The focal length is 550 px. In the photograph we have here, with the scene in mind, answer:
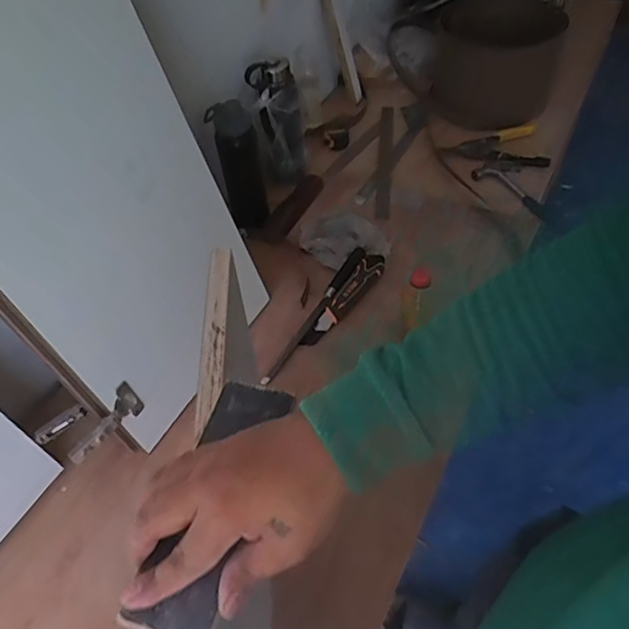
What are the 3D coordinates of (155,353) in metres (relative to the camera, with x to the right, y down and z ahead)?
(-0.254, 0.062, 0.879)

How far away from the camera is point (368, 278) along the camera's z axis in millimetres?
1023

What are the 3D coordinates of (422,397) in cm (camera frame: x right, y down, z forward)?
(6.6, 5.1, 33.6)

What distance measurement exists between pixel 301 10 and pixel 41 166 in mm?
758

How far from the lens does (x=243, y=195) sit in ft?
3.658

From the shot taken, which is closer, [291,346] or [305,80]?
[291,346]

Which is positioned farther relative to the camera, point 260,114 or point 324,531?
point 260,114

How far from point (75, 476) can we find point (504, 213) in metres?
0.927

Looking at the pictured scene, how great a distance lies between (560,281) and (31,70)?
2.310 feet

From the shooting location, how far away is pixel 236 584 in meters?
0.335

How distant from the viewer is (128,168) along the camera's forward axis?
0.792 metres

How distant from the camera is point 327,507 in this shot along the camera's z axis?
0.322 metres

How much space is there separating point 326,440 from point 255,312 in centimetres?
68.9

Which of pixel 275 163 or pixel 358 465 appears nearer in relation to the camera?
pixel 358 465

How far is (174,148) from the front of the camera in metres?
0.797

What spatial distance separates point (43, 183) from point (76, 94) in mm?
129

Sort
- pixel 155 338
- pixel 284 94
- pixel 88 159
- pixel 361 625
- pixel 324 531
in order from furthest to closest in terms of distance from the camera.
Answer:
pixel 284 94, pixel 155 338, pixel 88 159, pixel 361 625, pixel 324 531

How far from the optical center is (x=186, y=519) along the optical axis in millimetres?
331

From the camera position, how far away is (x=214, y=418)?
1.365ft

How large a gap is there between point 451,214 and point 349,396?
85.8 centimetres

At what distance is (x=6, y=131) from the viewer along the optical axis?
2.400 ft

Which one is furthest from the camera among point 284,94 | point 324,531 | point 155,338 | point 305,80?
point 305,80

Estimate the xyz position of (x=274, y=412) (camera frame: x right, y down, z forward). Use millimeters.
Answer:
(-30, 73, 412)
